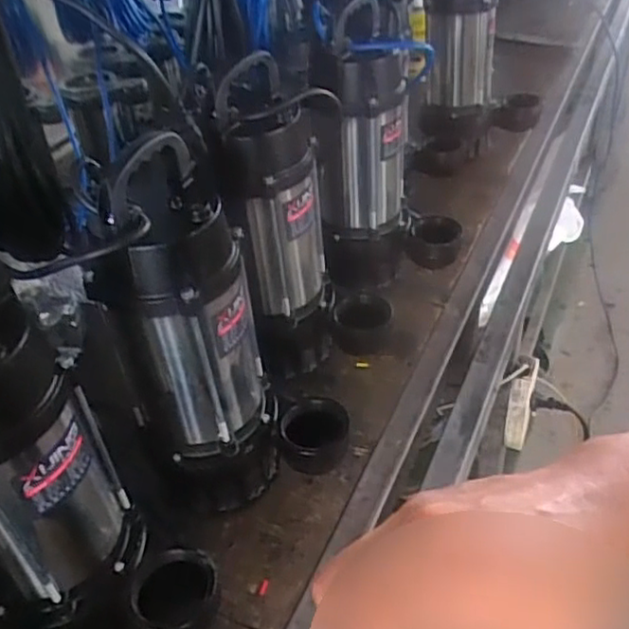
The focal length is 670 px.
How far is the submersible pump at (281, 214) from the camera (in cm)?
76.1
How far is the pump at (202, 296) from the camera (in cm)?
63.6
